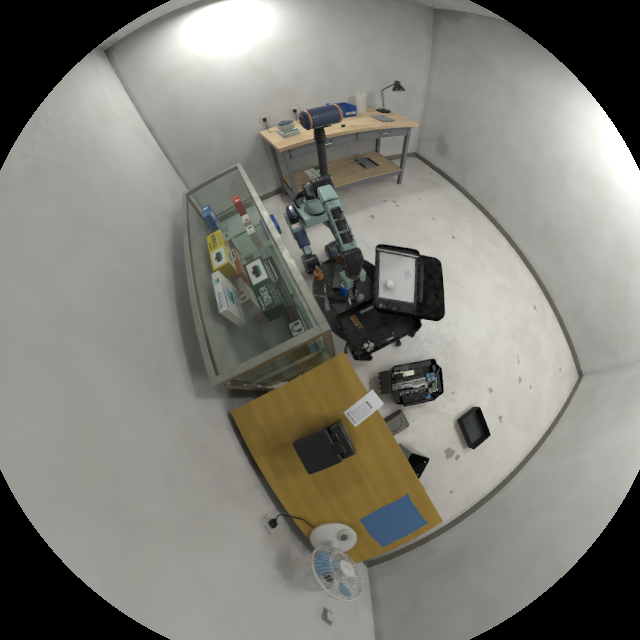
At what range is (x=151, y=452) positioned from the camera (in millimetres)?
365

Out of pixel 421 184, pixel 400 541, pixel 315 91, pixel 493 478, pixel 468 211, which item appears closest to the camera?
pixel 400 541

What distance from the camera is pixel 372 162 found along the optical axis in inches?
80.22

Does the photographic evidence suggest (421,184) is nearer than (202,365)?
No

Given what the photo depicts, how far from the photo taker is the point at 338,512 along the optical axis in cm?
64.6

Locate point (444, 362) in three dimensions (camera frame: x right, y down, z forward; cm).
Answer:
(101.0, 34.5, 150.2)

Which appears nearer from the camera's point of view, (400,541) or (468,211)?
(400,541)

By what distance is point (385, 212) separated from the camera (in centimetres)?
204.9

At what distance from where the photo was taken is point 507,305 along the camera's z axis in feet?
5.153

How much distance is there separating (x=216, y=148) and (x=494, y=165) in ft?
9.914

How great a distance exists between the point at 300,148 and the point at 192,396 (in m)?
1.892

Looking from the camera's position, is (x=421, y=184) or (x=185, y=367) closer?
(x=185, y=367)

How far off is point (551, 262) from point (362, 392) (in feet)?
8.603

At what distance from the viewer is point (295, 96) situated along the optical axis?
48.74 inches

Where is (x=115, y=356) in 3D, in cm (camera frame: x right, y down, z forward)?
(-58.2, 10.4, 40.0)

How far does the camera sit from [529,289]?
1584 millimetres

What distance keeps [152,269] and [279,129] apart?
156.4cm

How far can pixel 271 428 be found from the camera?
31.53 inches

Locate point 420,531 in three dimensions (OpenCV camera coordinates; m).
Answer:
(0.465, 0.978, 0.551)

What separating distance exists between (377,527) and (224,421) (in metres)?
0.853

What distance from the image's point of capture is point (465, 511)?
1.011 m

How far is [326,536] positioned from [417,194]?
3154 mm

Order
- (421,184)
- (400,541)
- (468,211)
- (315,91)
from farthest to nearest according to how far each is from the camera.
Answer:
1. (421,184)
2. (468,211)
3. (315,91)
4. (400,541)
